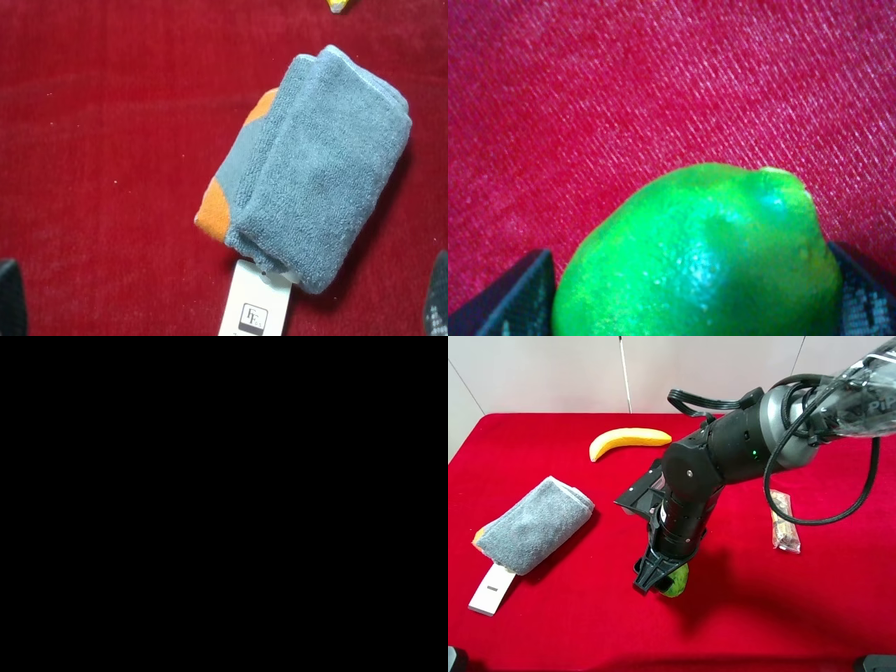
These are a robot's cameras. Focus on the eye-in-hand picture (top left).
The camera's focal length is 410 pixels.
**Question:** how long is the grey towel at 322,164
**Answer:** 0.175m

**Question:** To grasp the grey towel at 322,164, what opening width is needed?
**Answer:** 0.115m

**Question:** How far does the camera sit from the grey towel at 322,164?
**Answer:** 0.296m

